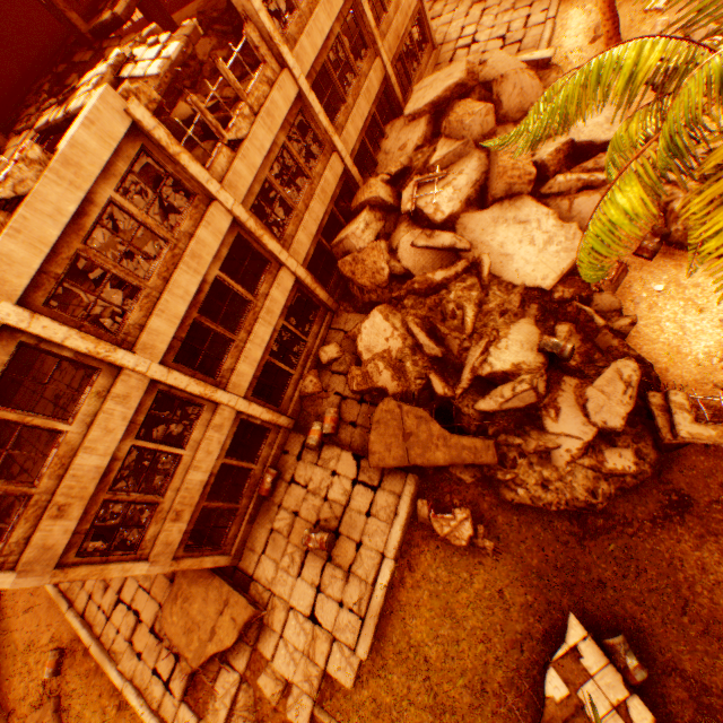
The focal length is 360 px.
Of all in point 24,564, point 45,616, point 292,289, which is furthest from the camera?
point 45,616

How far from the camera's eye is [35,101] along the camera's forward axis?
39.7 ft

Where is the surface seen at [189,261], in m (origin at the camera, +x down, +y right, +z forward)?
(-2.62, -4.51, 9.46)

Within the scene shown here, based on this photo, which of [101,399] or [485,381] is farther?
[485,381]

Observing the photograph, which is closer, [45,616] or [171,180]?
[171,180]

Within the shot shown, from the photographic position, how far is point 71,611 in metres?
15.2

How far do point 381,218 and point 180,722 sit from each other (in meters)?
18.2

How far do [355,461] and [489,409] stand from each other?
15.6 ft

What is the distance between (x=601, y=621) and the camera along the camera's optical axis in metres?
8.55

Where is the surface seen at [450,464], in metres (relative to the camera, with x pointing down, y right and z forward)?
(3.03, 2.60, 10.60)

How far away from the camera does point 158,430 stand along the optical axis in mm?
12016

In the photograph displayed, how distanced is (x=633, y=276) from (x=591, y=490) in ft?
21.8

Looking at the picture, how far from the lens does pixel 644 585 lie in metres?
8.47

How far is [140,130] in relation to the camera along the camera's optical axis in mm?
8156

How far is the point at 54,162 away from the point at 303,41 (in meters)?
8.66

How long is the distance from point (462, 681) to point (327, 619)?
3.98 metres

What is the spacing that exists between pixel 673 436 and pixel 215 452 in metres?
12.0

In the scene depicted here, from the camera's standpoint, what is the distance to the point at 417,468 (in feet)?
37.0

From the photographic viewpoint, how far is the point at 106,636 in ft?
45.9

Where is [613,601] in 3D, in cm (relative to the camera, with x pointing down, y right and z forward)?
(576, 606, 868)

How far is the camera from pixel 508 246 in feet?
39.4

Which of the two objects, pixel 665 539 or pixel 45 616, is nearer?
pixel 665 539

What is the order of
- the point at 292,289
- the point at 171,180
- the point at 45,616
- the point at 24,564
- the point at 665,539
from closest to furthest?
1. the point at 24,564
2. the point at 665,539
3. the point at 171,180
4. the point at 292,289
5. the point at 45,616
